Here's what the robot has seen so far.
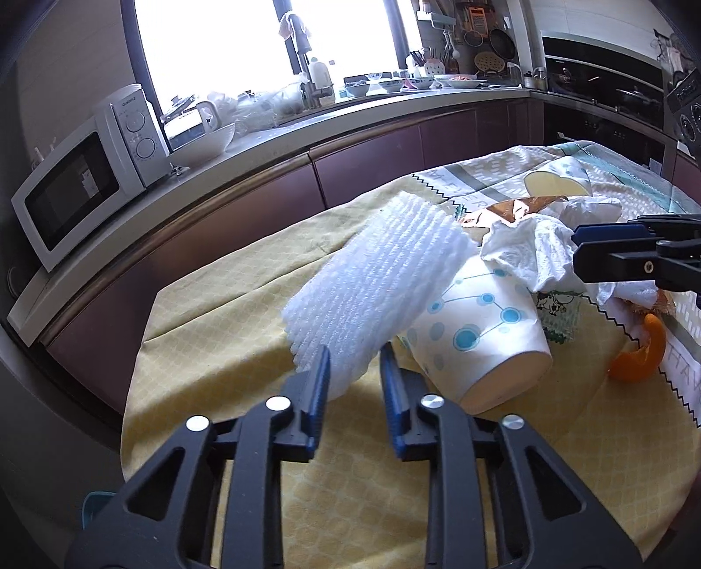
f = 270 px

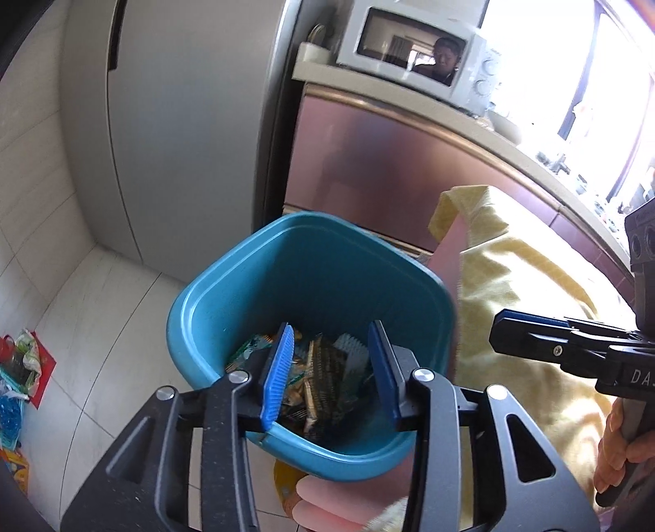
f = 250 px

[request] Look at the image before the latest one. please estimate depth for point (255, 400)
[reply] Point (255, 400) sits about 15.3 cm away.
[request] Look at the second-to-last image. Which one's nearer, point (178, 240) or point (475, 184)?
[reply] Closer: point (475, 184)
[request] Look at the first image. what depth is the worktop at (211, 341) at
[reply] The camera is 19.6 cm from the worktop at (211, 341).
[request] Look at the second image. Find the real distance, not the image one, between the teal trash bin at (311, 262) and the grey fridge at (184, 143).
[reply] Somewhere around 46.1 cm.
